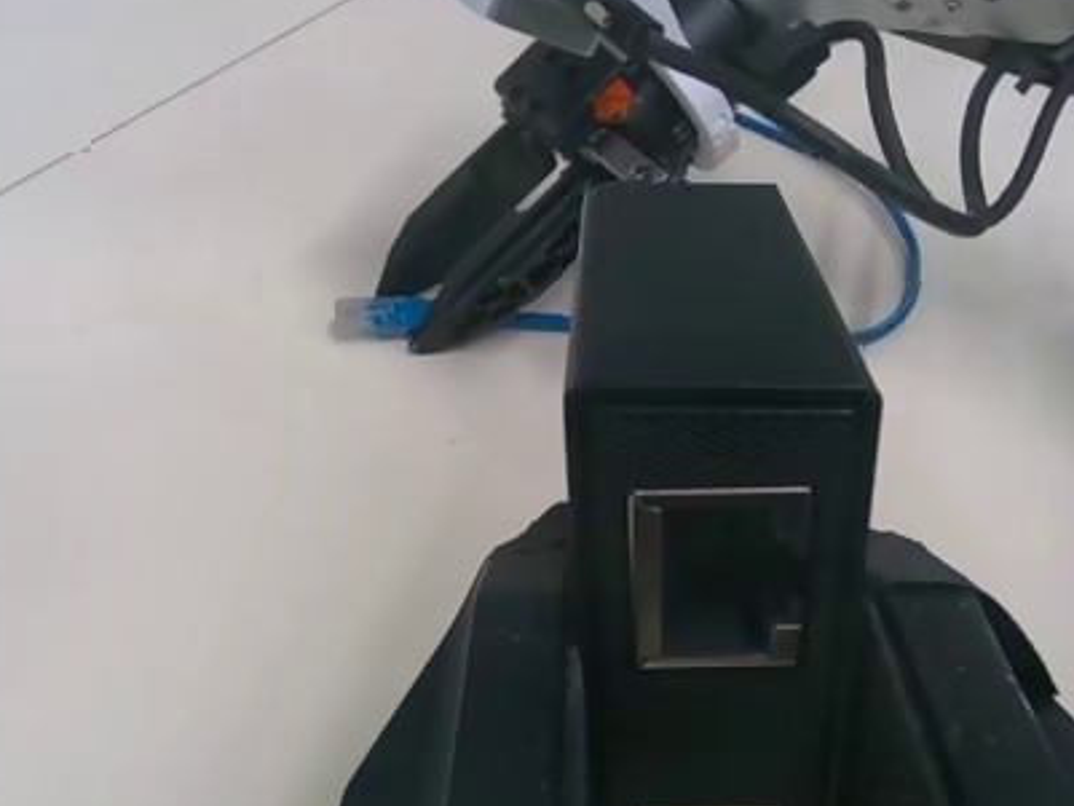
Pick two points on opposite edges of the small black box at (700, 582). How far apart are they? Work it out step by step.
Physical size ≈ 2.0 cm
Opposite edges: (571, 582), (861, 582)
Size in pixels = 861 - 571 = 290 px
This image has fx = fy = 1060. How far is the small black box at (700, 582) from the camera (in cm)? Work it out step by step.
Depth = focal length · physical size / size in pixels = 1060 · 2.0 / 290 = 7.3 cm
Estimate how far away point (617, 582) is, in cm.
7.2
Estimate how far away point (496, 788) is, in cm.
6.2
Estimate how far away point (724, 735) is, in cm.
7.6
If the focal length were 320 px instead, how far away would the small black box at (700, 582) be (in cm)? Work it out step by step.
Depth = focal length · physical size / size in pixels = 320 · 2.0 / 290 = 2.2 cm
